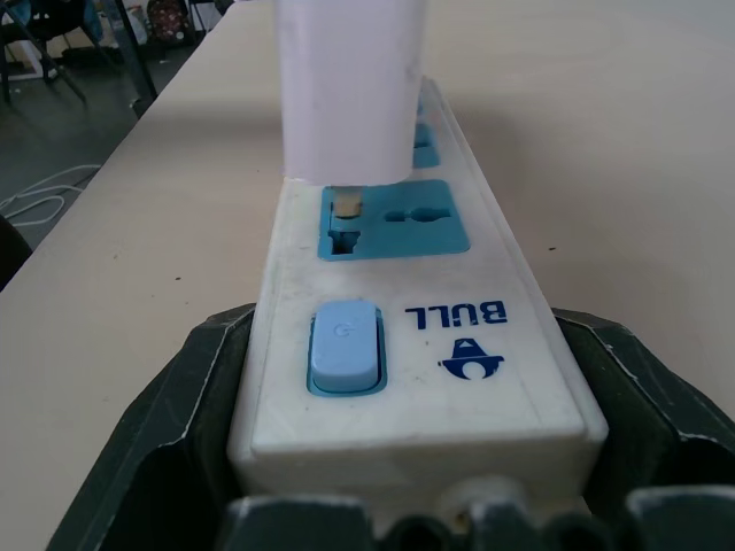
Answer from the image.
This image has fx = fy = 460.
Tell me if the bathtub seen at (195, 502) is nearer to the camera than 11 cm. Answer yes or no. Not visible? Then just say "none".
none
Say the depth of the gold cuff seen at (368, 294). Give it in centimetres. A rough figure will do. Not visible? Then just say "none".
none
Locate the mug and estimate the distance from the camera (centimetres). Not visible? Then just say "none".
none
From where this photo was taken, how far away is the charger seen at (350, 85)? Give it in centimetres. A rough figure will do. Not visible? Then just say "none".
I'd estimate 6 cm.
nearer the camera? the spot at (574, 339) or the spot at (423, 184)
The spot at (574, 339), it seems.
